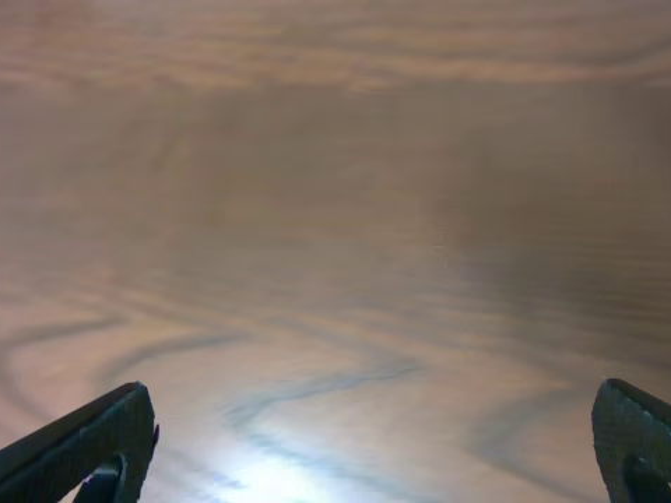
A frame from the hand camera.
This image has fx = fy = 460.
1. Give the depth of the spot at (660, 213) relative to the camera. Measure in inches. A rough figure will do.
The camera is 9 inches from the spot at (660, 213).
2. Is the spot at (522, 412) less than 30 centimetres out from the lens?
Yes
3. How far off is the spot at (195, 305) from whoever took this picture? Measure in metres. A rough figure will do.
It's about 0.29 metres away.
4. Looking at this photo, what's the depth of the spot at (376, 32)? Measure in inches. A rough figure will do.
That's 12 inches.
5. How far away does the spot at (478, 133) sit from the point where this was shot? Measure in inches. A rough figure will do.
Depth: 11 inches.
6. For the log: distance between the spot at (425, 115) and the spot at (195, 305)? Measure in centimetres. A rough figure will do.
My estimate is 19 centimetres.
